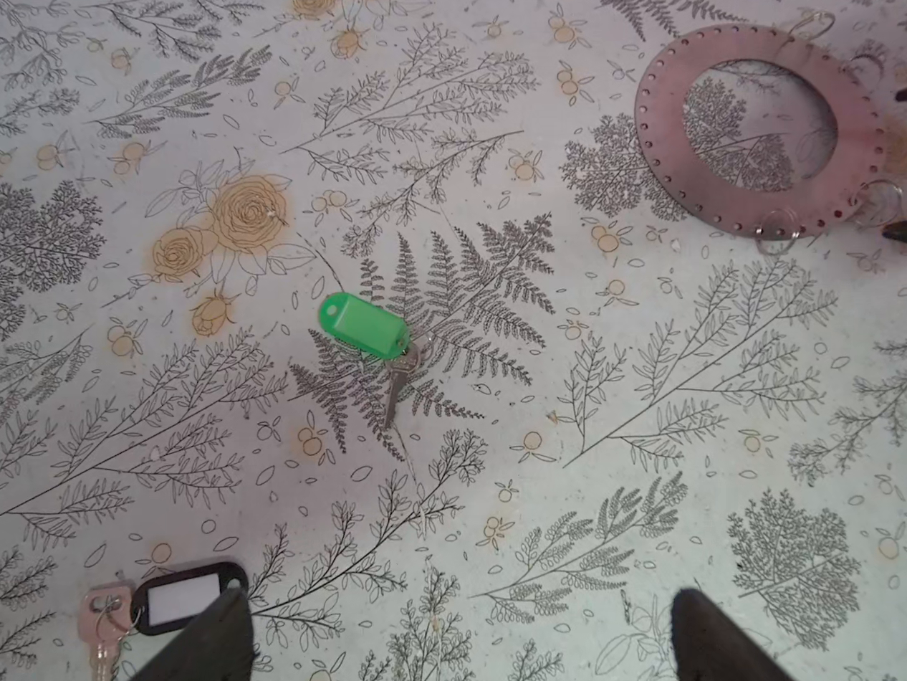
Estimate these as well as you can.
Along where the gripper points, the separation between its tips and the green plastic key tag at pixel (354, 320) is 16.2 cm.
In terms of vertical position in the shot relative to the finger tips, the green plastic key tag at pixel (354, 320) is further up.
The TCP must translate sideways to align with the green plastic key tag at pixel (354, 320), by 5.4 cm to the left.
